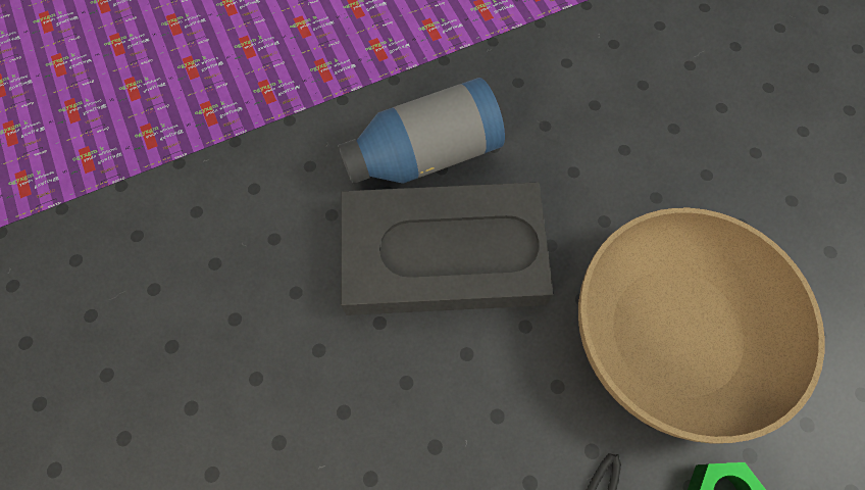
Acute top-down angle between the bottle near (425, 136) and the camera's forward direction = 68°
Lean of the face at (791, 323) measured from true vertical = 30°
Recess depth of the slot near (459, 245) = 5 millimetres
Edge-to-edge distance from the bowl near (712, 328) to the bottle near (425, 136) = 105 millimetres
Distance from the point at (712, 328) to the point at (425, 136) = 238 millimetres
